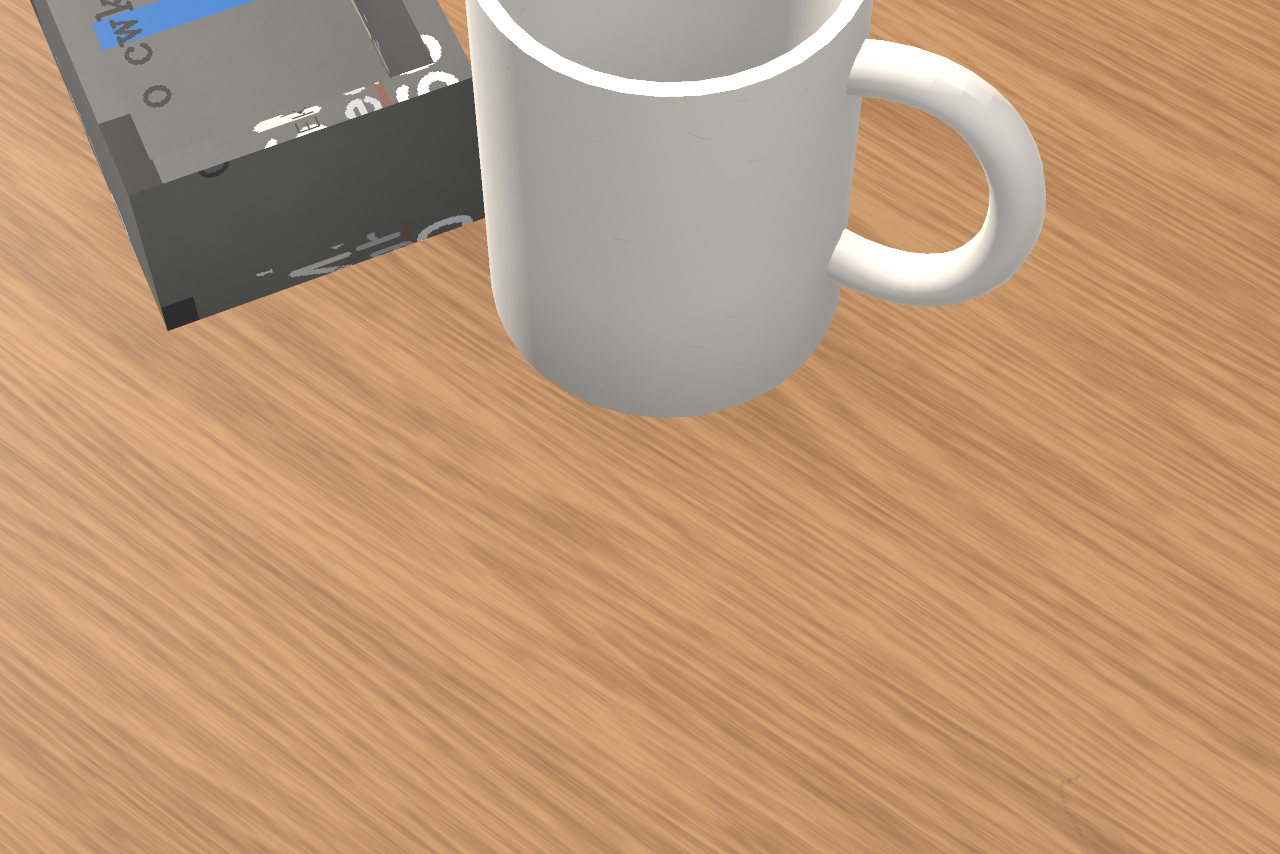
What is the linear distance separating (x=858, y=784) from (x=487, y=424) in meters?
0.102

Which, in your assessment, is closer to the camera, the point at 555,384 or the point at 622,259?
the point at 622,259

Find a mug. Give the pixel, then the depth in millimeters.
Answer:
(709, 188), 435 millimeters

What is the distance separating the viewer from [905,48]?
43.4 cm

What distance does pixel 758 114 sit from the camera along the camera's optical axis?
42.2cm

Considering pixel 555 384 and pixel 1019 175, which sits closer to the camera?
pixel 1019 175

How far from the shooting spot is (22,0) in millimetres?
553

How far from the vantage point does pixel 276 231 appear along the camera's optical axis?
49.7 centimetres

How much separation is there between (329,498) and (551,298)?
0.191ft

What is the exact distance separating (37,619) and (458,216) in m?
0.117

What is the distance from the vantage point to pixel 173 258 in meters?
0.490

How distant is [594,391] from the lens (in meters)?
0.495

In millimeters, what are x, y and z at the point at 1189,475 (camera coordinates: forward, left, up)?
(491, -105, -9)

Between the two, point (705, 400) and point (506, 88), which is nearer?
point (506, 88)

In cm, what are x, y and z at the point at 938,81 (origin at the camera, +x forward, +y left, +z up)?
(43.1, -5.0, 5.8)

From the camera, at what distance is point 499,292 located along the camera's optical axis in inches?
19.68

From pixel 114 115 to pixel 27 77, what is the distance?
0.072 meters

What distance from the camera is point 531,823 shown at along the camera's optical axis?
17.87 inches
